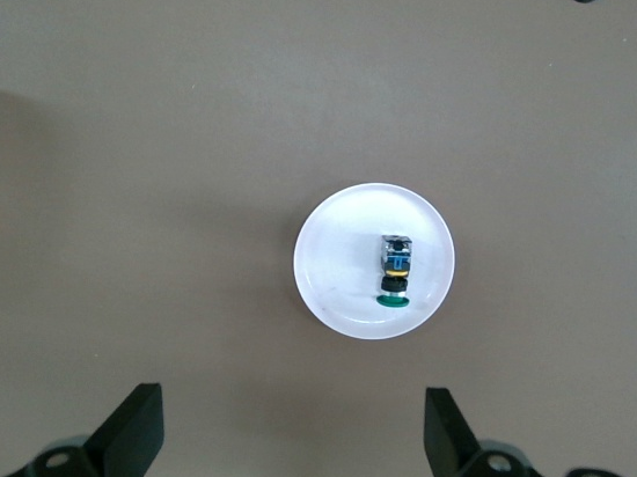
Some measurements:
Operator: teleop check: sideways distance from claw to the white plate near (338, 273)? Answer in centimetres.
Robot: right: 2.8
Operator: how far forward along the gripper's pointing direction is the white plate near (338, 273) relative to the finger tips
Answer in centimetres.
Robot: 37.0
